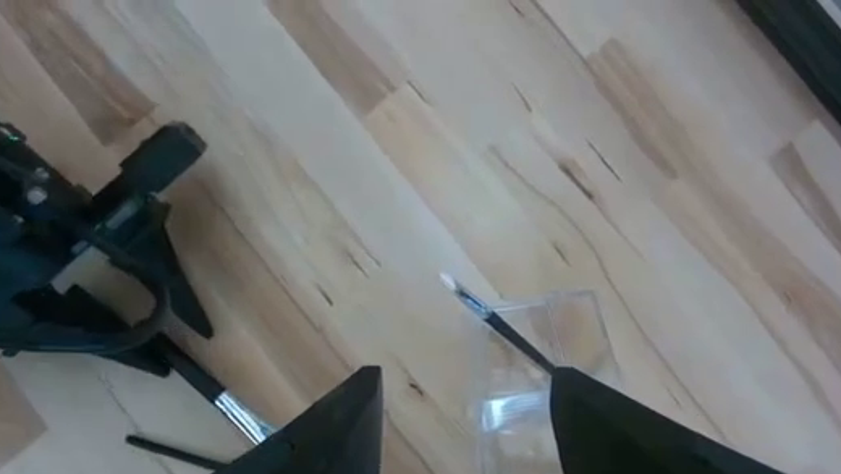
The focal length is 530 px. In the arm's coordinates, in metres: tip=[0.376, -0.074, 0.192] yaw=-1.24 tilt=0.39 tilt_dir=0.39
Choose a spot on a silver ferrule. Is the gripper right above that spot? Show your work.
Silver ferrule: at (238, 413)
Going straight down, the gripper lands at: (443, 335)
Gap right in the image: about -0.122 m
Gap up in the image: about -0.048 m
Image right, in the arm's axes = (cos(yaw), sin(yaw)) = (cos(-1.24), sin(-1.24)) = (0.325, -0.946)
Image up, in the arm's axes = (-sin(yaw), cos(yaw)) = (0.946, 0.325)
Move = gap right * image right + gap up * image up = -0.122 * (0.325, -0.946) + (-0.048) * (0.946, 0.325) = (-0.085, 0.100) m
Target = tip + move = (0.376, -0.074) + (-0.085, 0.100) = (0.291, 0.026) m
Length of the move = sqrt((-0.085)^2 + 0.100^2) = 0.131 m
Lined up (within 0.02 m)? 0.131 >= 0.02, so no
